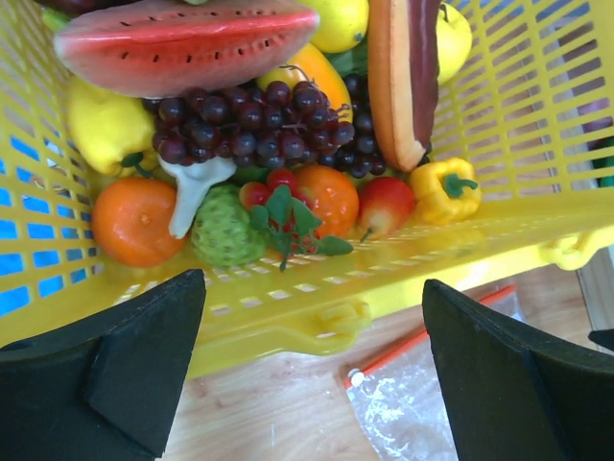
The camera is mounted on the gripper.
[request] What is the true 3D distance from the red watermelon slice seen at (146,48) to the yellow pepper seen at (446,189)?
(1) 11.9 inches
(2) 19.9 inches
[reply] 1
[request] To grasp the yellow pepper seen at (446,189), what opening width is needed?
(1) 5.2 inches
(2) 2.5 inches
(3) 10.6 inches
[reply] 2
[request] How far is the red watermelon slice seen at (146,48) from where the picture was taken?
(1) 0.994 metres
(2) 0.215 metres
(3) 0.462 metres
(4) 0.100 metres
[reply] 2
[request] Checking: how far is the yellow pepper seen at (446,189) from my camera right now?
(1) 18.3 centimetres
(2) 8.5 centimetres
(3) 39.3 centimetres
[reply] 3
